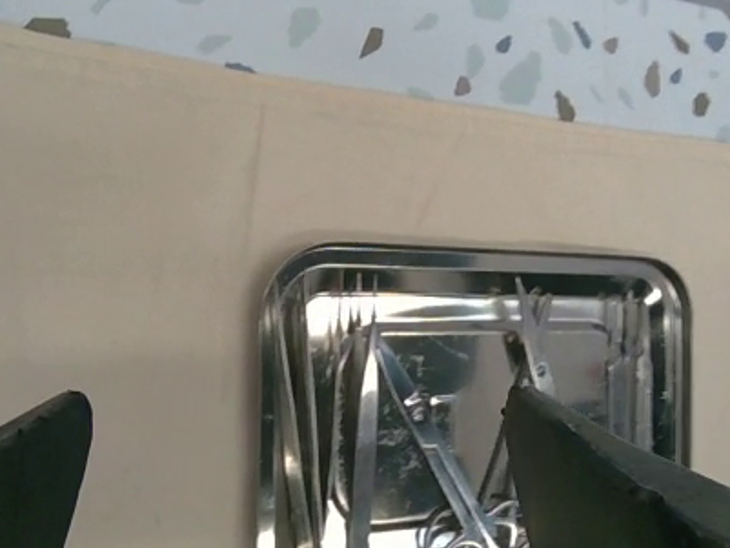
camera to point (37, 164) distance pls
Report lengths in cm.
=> ~26.4 centimeters
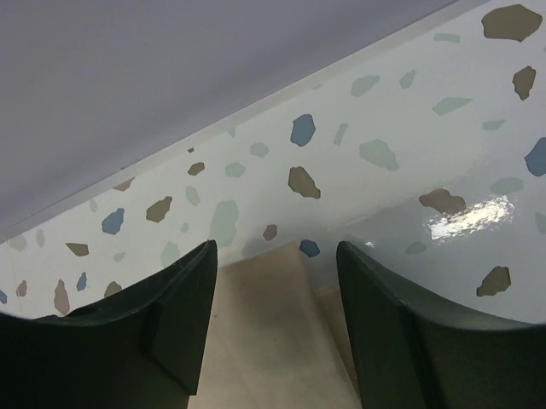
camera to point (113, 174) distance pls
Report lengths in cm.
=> ~19.7 centimeters
